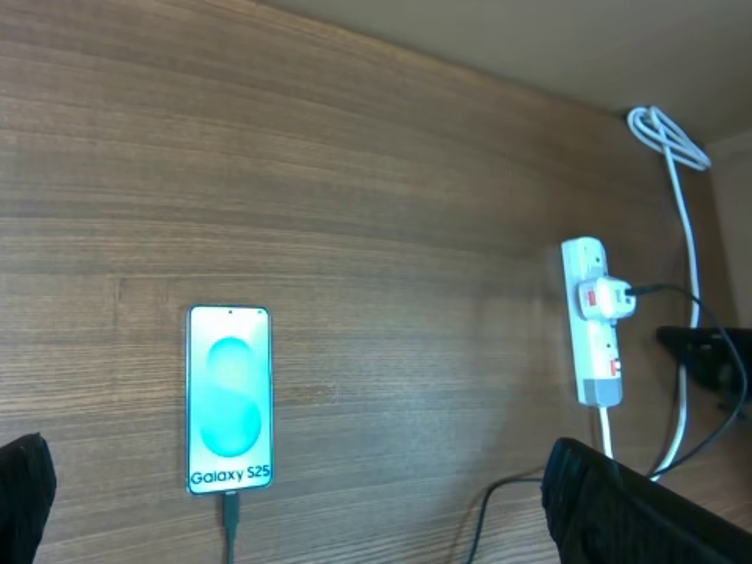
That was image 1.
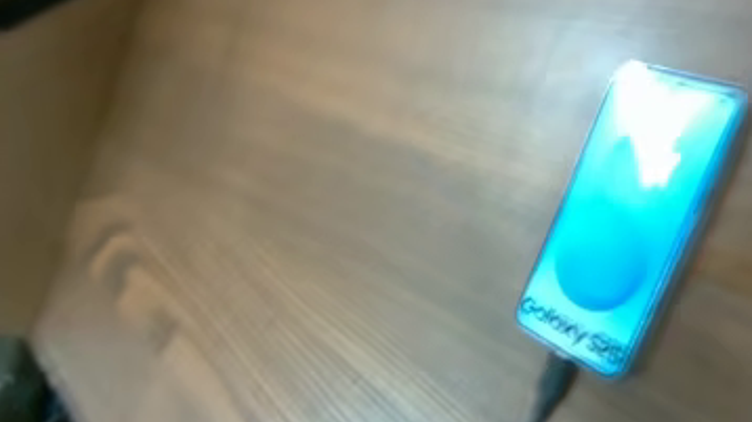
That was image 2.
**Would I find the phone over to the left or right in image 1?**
left

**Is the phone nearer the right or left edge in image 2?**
right

